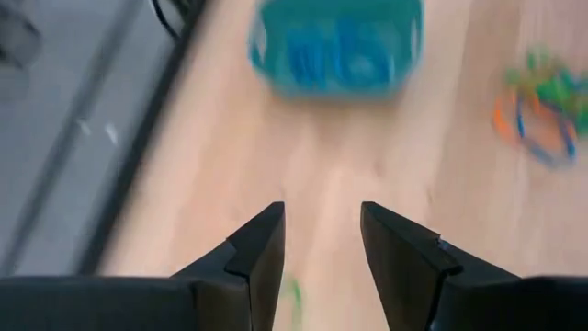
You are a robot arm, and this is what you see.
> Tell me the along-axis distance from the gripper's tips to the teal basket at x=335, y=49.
23.7cm in the pointing direction.
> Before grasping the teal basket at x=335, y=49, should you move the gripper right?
Yep.
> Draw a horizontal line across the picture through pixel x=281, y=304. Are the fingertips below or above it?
In the picture, the fingertips are above pixel x=281, y=304.
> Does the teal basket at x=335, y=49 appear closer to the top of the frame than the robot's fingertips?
Yep.
